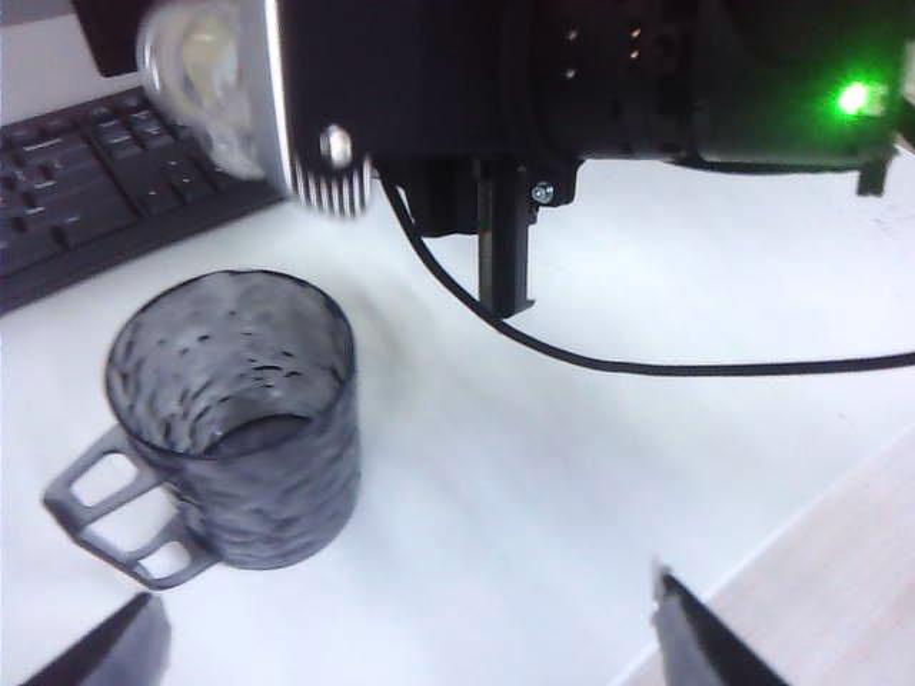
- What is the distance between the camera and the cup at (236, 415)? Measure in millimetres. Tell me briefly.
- The distance from the camera to the cup at (236, 415) is 296 mm.
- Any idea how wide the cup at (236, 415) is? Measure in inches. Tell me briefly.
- To grasp the cup at (236, 415), the gripper must open about 4.1 in.
